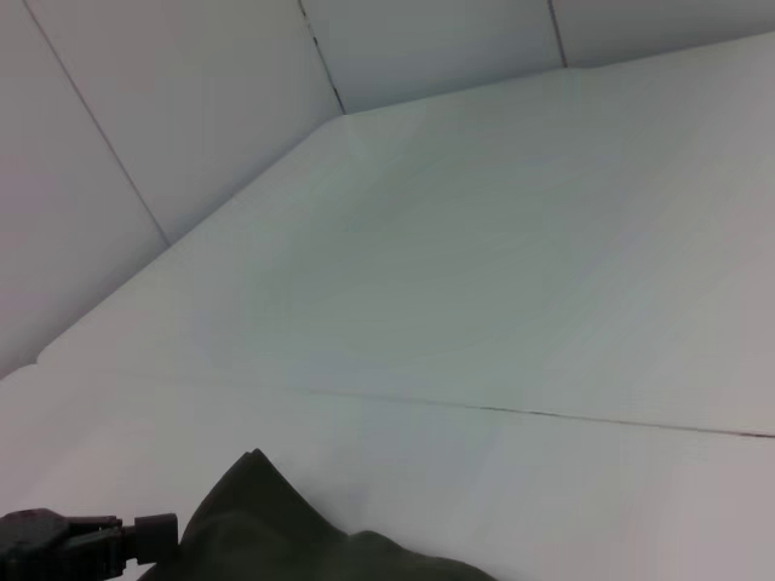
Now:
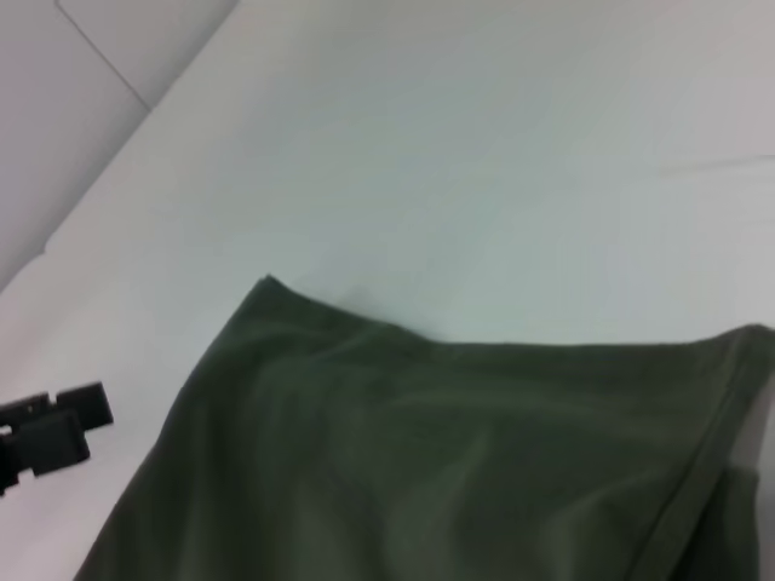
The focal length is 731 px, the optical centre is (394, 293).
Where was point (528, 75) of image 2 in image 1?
[521, 298]
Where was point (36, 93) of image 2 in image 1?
[68, 214]
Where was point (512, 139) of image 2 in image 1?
[499, 355]
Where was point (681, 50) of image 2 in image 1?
[656, 309]
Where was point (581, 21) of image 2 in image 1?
[574, 260]
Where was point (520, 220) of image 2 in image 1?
[495, 436]
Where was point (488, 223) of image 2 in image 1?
[466, 432]
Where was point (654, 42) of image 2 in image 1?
[634, 296]
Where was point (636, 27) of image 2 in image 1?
[620, 278]
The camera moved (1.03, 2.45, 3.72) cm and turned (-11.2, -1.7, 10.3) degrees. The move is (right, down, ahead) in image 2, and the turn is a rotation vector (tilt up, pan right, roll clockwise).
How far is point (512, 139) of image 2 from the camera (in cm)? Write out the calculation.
In image 1: (499, 355)
Lens distortion: small
Without the rotation = (499, 355) rotated by (11.2, 1.7, -10.3) degrees = (518, 190)
Shift in y = 190 - 139 = 51 px
Pixels from centre = 190 - 293 = -103 px
Depth = (focal length · move down - pixels from centre · move ahead) / shift = (731 · 2.45 - (-103) · 3.72) / 51 = (1790.95 - (-383.16)) / 51 = 2174.11 / 51 = 42.6 cm
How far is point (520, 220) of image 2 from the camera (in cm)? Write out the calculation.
In image 1: (495, 436)
Lens distortion: small
Without the rotation = (495, 436) rotated by (11.2, 1.7, -10.3) degrees = (526, 270)
Shift in y = 270 - 220 = 50 px
Pixels from centre = 270 - 293 = -23 px
Depth = (focal length · move down - pixels from centre · move ahead) / shift = (731 · 2.45 - (-23) · 3.72) / 50 = (1790.95 - (-85.56)) / 50 = 1876.51 / 50 = 37.5 cm
